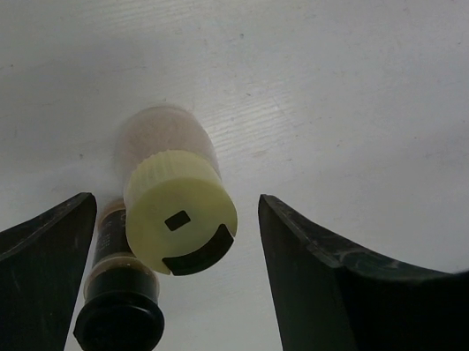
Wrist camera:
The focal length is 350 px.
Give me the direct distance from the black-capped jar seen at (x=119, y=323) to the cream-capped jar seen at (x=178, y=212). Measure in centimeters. I get 6.2 cm.
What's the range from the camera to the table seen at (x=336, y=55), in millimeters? 236 mm from the camera.
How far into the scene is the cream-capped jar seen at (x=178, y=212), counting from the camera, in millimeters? Somewhere near 139 mm.
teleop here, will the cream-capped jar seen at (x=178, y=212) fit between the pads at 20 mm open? No
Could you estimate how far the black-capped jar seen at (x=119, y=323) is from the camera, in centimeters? 15.7 cm from the camera.
